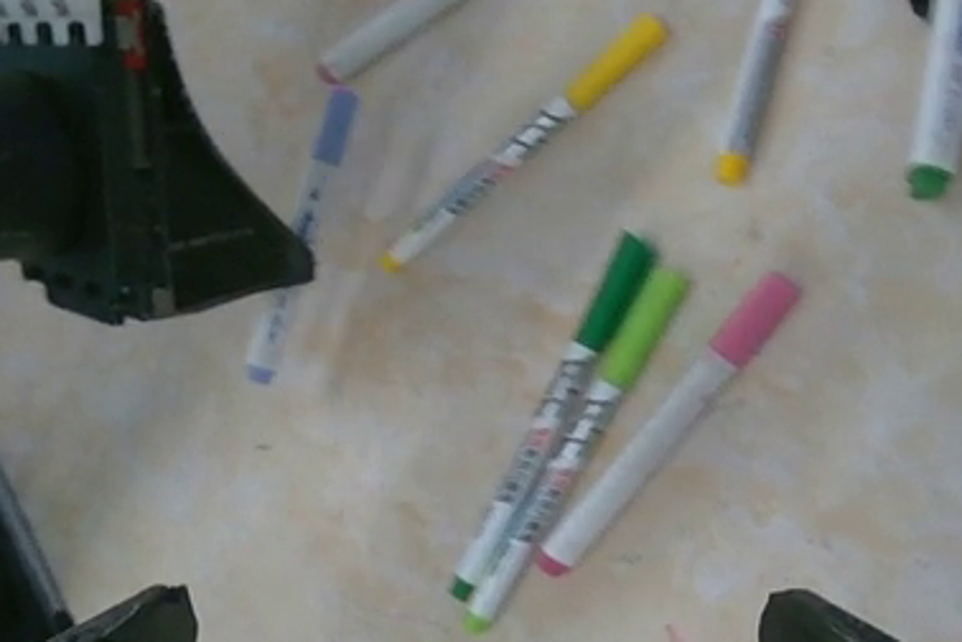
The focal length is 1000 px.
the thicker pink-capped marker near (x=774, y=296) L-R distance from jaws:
Right 8.8 centimetres.
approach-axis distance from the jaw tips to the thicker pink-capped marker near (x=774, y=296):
16.0 centimetres.
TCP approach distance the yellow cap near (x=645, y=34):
26.7 centimetres.
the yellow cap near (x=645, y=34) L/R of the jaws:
Right.
